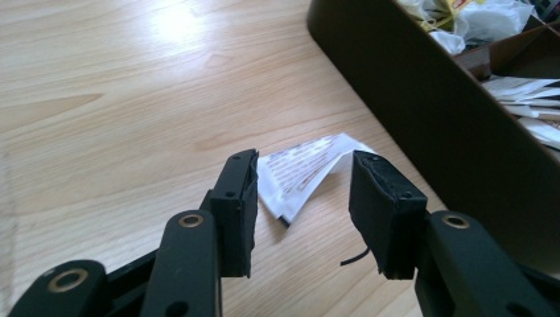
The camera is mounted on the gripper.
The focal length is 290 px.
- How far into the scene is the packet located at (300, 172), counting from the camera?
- Looks like 15.1 cm.
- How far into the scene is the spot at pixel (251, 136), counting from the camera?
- Looks like 16.8 cm.
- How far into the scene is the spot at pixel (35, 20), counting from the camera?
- Looks like 18.0 cm.
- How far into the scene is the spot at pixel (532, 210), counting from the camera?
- Looks like 12.8 cm.
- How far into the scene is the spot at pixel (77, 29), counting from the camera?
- Looks like 18.3 cm.
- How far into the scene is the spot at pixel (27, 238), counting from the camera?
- Looks like 12.2 cm.
